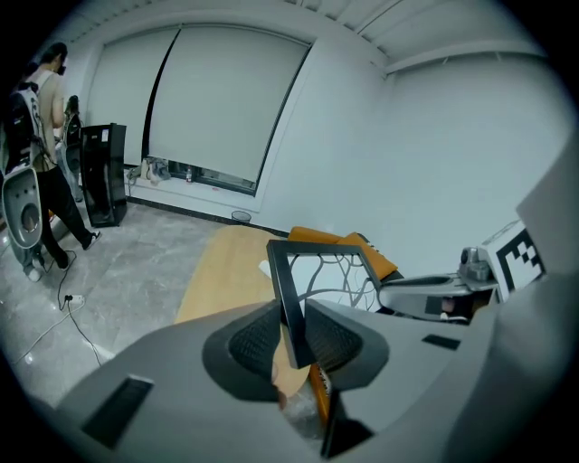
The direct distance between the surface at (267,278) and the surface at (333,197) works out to 138.1 centimeters.
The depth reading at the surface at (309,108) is 116.7 centimeters.
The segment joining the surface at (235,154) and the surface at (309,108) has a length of 99.0 centimeters.
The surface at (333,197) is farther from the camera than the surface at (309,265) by 153.8 centimeters.
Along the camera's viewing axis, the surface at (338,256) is 14.0 centimeters out.
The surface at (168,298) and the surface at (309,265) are 113.6 centimeters apart.
